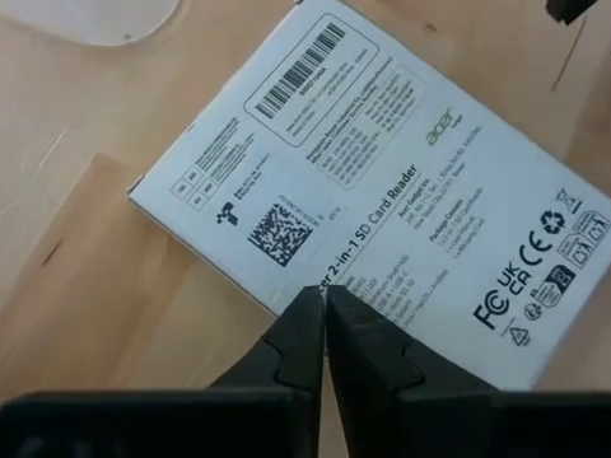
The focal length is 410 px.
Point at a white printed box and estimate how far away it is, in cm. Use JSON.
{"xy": [344, 177], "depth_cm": 10.8}
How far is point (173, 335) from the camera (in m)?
0.104
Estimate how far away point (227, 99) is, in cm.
10.7
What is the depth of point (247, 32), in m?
0.113
